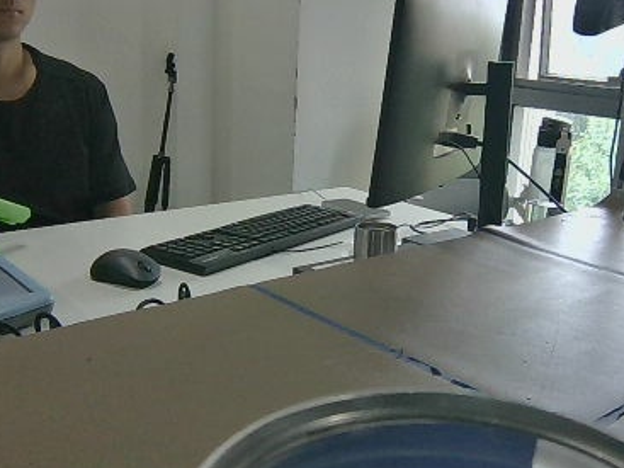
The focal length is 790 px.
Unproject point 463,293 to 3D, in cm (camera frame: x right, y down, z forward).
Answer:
(16.5, 6.5, 85.4)

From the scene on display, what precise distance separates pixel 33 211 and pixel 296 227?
0.492 m

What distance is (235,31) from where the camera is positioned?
8.211 ft

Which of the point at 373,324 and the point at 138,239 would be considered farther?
the point at 138,239

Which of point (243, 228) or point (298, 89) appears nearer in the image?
point (243, 228)

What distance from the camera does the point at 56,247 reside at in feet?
4.244

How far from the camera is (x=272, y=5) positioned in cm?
237.7

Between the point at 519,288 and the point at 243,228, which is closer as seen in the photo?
the point at 519,288

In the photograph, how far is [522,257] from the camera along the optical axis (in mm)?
998

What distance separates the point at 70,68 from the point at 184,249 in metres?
0.558

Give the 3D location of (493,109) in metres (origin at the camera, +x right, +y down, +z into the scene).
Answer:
(0.284, -0.194, 1.215)

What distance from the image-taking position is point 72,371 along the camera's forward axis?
0.635m

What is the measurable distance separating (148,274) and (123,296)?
0.225 feet

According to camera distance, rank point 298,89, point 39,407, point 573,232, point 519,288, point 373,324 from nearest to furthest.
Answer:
point 39,407
point 373,324
point 519,288
point 573,232
point 298,89

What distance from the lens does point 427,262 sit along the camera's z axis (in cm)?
96.4

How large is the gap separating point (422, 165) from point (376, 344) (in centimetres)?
51.6

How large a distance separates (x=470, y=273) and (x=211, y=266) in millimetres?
427

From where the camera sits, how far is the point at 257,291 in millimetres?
835

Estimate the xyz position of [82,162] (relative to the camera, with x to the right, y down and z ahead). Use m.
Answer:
(-0.438, -0.137, 1.552)

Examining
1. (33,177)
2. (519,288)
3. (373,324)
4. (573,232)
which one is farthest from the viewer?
(33,177)

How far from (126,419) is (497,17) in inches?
40.68

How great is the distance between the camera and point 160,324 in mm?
736

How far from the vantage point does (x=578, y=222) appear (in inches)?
47.85
